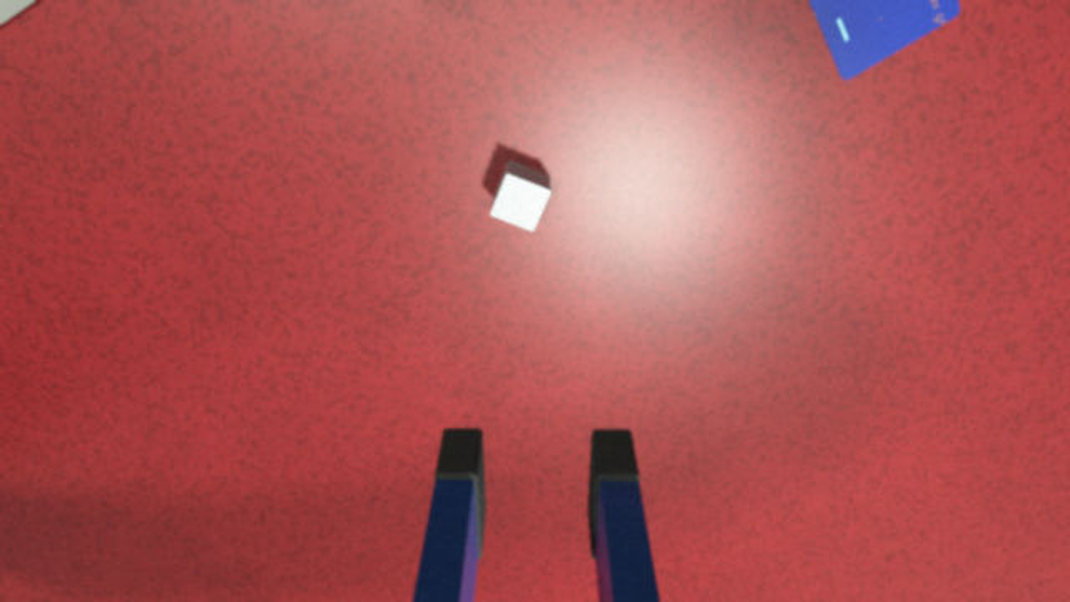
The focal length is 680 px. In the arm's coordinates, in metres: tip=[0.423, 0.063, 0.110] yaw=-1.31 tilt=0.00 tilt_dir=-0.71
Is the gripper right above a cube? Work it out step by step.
Cube: pixel (520, 194)
Spot straight below the gripper: (538, 199)
Gap right in the image ≈ -0.008 m
Gap up in the image ≈ 0.002 m
Image right, in the arm's axes = (cos(yaw), sin(yaw)) = (cos(-1.31), sin(-1.31)) = (0.258, -0.966)
Image up, in the arm's axes = (-sin(yaw), cos(yaw)) = (0.966, 0.258)
Move = gap right × image right + gap up × image up = -0.008 × (0.258, -0.966) + 0.002 × (0.966, 0.258) = (0.000, 0.008) m
New position = tip + move = (0.423, 0.063) + (0.000, 0.008) = (0.423, 0.071) m
Distance to move = √(0.000² + 0.008²) = 0.008 m
Lined up (within 0.02 m)? 0.008 < 0.02, so yes
